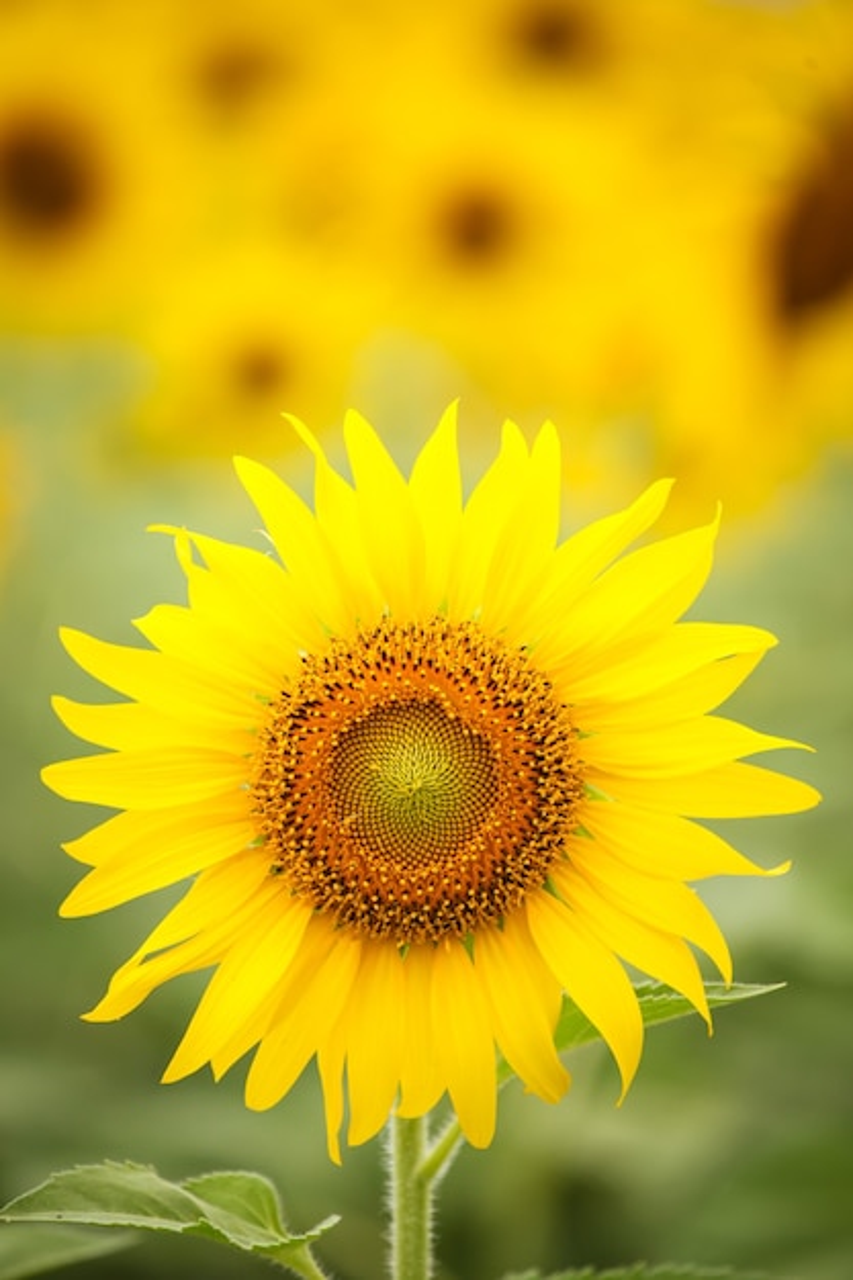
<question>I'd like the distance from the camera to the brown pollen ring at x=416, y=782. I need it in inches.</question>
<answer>Close to 23.5 in.</answer>
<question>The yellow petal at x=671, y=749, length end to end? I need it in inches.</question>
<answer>Best guess, 1.8 in.</answer>
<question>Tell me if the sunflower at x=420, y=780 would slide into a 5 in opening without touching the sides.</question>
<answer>no</answer>
